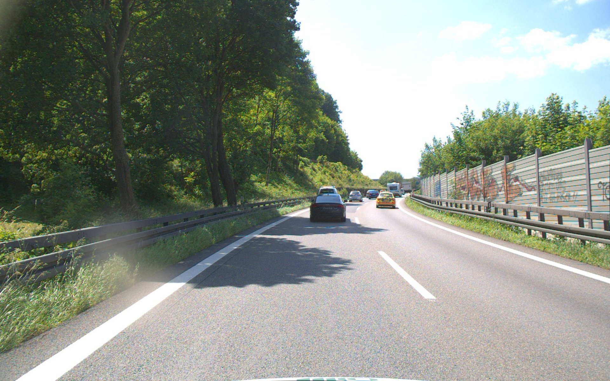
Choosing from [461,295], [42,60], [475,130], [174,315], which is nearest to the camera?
[174,315]

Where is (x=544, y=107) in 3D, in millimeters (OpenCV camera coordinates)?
(12728, -4124, 27841)

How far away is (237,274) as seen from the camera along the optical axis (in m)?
9.59

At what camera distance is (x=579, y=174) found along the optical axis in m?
17.5

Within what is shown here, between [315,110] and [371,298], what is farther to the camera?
[315,110]

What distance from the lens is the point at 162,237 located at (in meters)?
11.2

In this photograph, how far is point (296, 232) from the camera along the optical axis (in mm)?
19319

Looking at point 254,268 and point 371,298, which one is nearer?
point 371,298

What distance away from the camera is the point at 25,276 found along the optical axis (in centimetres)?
591

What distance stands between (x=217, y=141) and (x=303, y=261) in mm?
16994

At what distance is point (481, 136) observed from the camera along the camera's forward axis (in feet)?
105

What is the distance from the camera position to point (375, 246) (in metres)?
14.8

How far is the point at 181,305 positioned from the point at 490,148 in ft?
90.1

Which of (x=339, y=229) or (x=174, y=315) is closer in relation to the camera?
(x=174, y=315)

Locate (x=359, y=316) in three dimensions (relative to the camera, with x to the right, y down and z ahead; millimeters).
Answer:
(615, 1528, 6379)

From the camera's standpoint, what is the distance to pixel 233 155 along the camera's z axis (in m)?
52.6

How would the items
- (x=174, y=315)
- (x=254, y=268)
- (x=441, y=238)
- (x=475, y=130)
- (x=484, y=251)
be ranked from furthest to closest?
(x=475, y=130) → (x=441, y=238) → (x=484, y=251) → (x=254, y=268) → (x=174, y=315)

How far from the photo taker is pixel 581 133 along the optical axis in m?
23.4

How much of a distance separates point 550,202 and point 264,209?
15.4 m

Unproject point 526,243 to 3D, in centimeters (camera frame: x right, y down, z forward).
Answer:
(691, 170, 1640)

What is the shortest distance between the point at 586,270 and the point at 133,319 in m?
9.43

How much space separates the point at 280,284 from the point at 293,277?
81 centimetres

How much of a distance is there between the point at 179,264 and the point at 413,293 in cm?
504
